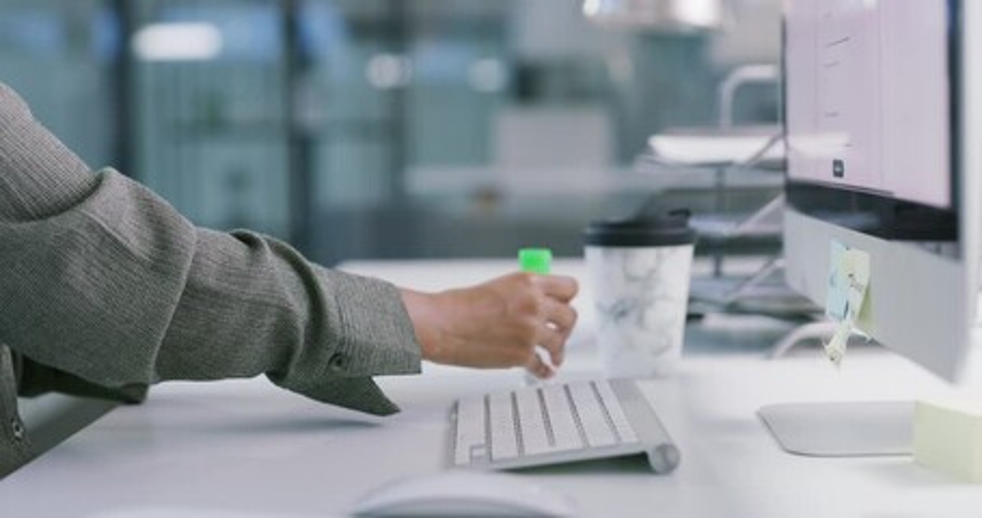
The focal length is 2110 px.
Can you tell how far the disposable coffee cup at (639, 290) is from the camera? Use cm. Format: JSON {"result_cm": 162.1}
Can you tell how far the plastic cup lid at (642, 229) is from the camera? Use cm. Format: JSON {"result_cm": 162.3}
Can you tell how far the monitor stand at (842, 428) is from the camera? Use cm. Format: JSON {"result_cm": 139.4}
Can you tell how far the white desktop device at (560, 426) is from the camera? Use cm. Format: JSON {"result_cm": 134.8}
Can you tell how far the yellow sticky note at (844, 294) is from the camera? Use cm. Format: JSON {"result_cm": 139.8}
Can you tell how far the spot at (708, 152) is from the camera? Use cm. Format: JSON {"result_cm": 200.8}
